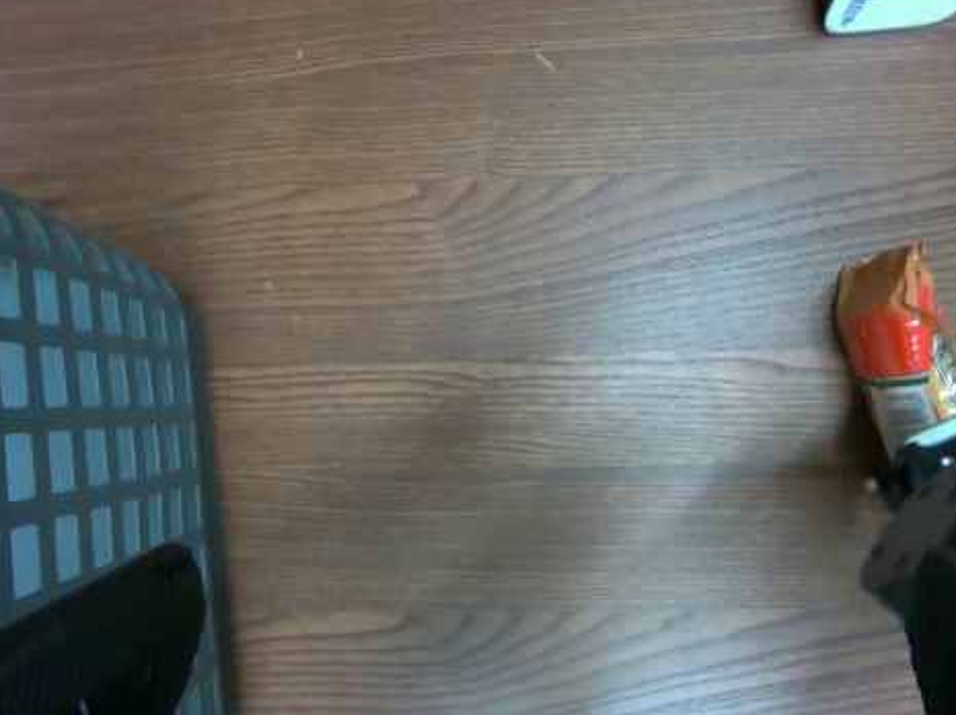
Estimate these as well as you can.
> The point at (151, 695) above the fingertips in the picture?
No
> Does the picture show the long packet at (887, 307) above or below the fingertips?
Above
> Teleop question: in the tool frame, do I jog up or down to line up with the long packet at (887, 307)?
Down
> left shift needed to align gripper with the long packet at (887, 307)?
No
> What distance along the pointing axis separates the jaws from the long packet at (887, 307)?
28.1 cm
